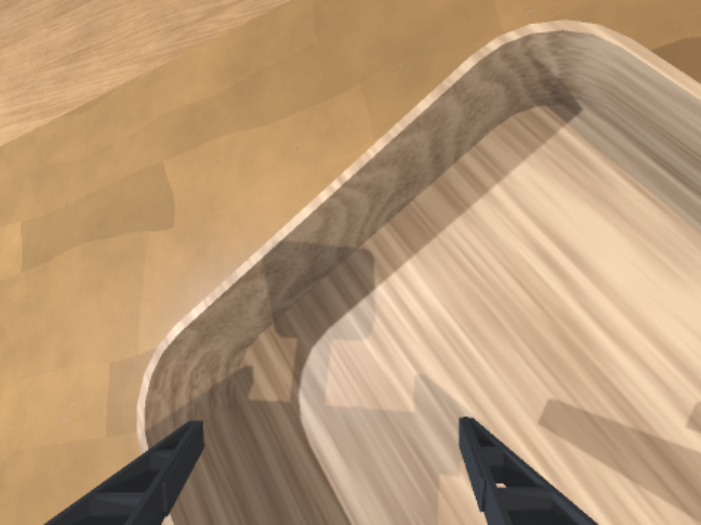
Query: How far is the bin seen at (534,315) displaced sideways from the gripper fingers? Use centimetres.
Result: Right: 8.7 centimetres.
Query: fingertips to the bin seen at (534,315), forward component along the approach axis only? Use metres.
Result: About 0.069 metres.
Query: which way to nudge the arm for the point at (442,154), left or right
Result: Right.
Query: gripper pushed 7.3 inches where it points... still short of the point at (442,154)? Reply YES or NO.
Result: NO.
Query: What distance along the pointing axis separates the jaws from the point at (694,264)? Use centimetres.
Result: About 5.4 centimetres.
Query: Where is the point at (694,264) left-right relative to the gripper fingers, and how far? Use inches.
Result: Right: 5.7 inches.
